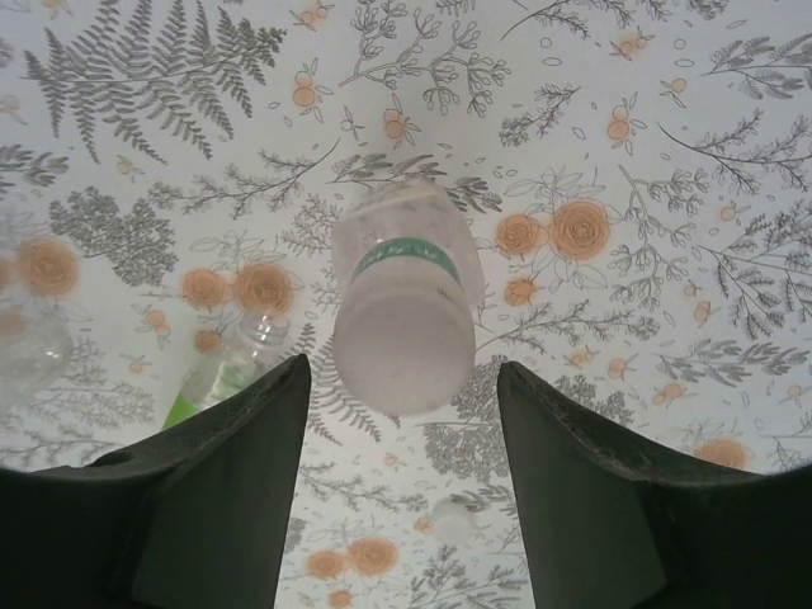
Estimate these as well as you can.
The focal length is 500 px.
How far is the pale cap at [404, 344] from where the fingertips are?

19mm in a straight line.

